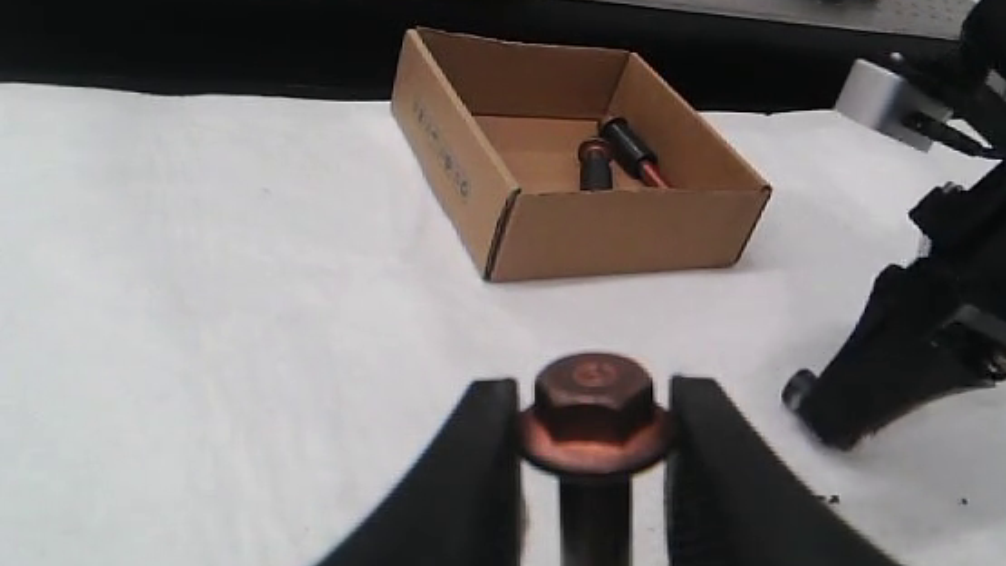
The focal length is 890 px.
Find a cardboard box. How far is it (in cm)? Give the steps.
Position in the image: (444, 149)
Edge pixels: (413, 150), (771, 190)
Span in pixels = √((771 - 413)² + (190 - 150)²) = 360 px
Real span ≈ 18.4 cm
Depth = focal length · real span / span in pixels = 890 · 18.4 / 360 = 45.5 cm
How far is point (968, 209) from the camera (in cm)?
33.7
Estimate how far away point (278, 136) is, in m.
0.45
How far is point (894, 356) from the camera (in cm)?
34.6
